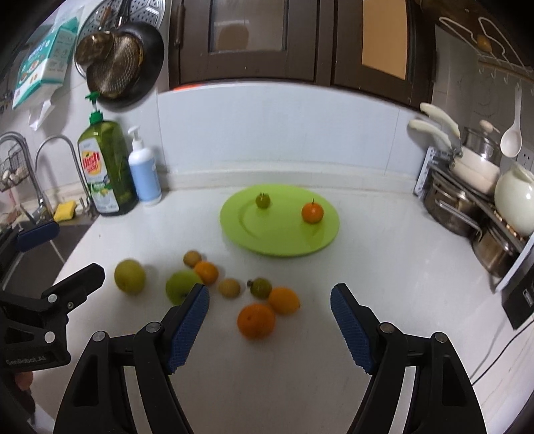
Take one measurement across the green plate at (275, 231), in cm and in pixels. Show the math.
Real span ≈ 21.9 cm
Opposite edges: (220, 220), (338, 220)
Apparent span = 338 − 220 = 118 px
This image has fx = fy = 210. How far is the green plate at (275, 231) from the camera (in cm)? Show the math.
Depth = focal length × real span ÷ apparent span = 210 × 21.9 ÷ 118 = 39.0 cm
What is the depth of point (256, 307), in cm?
21.3
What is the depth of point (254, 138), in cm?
44.2
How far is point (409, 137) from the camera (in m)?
0.438
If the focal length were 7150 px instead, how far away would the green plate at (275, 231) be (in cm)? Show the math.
Depth = focal length × real span ÷ apparent span = 7150 × 21.9 ÷ 118 = 1327.0 cm
